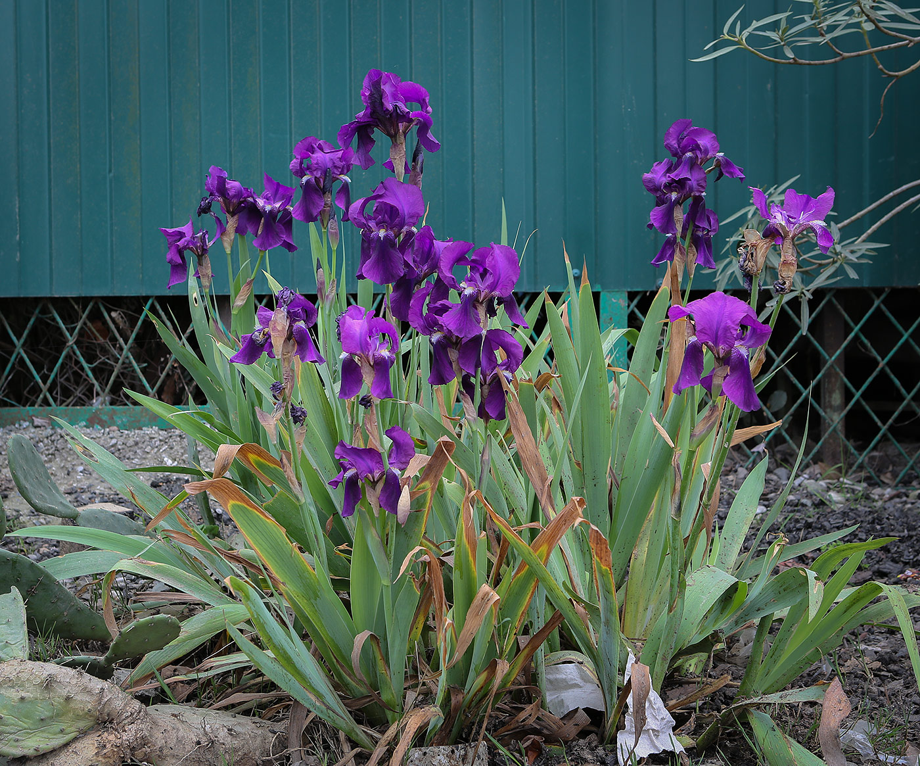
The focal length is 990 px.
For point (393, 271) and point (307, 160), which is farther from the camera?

Point (307, 160), by depth.

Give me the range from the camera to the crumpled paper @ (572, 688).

It's about 40.2 inches away.

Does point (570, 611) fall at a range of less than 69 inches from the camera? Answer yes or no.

Yes

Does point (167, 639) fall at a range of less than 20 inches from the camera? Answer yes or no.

No

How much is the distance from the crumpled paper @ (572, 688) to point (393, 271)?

They're about 18.4 inches apart.

